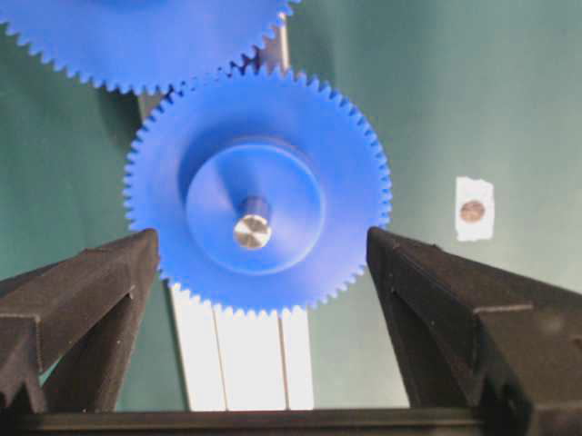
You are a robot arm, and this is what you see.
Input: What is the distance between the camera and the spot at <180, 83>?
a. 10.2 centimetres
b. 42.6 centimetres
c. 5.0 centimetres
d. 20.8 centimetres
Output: d. 20.8 centimetres
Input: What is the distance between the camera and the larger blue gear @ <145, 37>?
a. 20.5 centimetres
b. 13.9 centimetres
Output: a. 20.5 centimetres
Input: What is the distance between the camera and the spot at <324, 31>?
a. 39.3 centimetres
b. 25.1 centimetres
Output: b. 25.1 centimetres
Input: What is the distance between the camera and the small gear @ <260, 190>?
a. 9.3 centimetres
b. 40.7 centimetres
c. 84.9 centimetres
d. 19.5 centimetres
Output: d. 19.5 centimetres
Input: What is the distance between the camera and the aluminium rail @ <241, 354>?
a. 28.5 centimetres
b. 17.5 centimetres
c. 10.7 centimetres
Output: a. 28.5 centimetres
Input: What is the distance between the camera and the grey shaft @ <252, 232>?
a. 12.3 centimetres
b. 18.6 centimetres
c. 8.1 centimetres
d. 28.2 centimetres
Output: b. 18.6 centimetres
